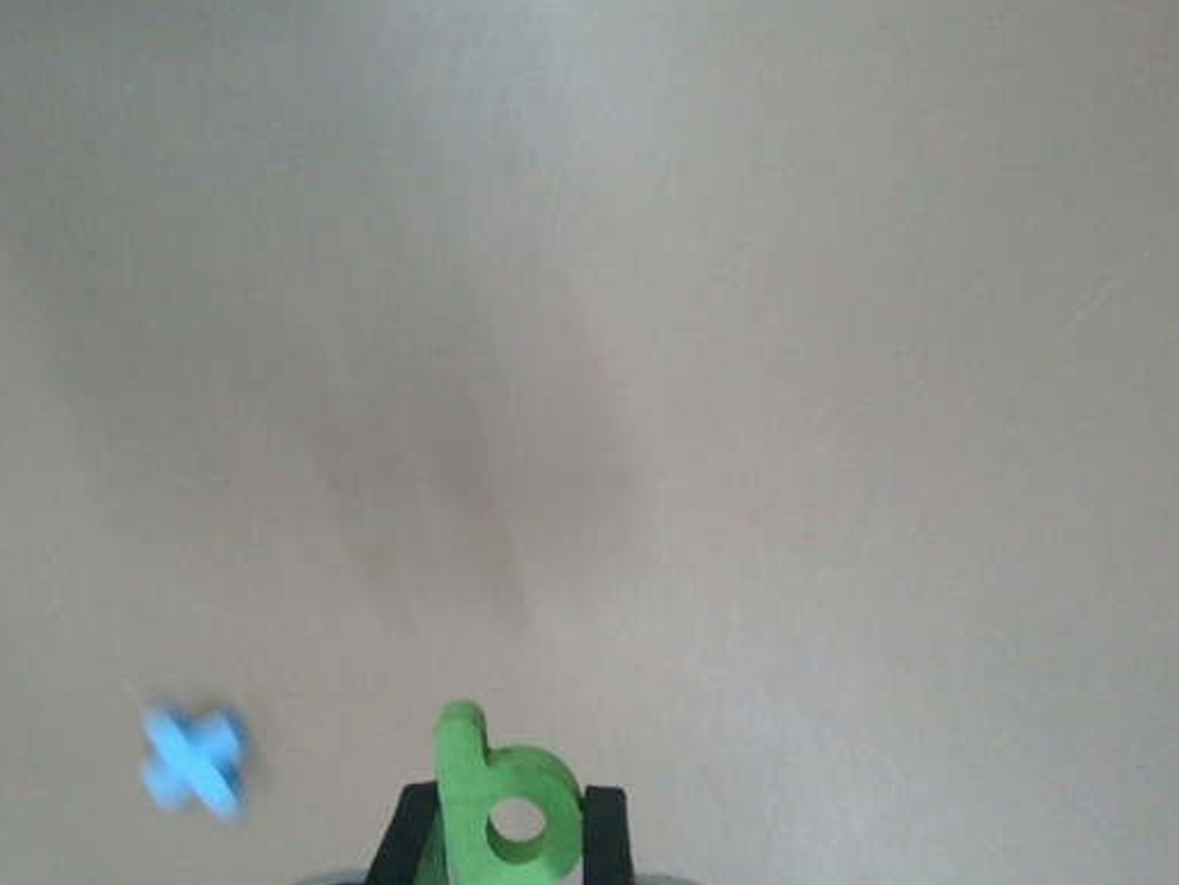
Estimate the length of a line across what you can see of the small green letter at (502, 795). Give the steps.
True size ≈ 2.4 cm
Edge pixels: (439, 801), (579, 788)
Size in the image = √((579 − 439)² + (801 − 788)²) = 141 px
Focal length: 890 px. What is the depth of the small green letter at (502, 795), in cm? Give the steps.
Depth = focal length × true size / size in the image = 890 × 2.4 / 141 = 15.1 cm
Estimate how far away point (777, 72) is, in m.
0.225
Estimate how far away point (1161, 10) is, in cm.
22.3
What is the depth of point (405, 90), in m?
0.227
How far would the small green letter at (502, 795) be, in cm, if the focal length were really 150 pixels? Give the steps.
Depth = focal length × true size / size in the image = 150 × 2.4 / 141 = 2.6 cm
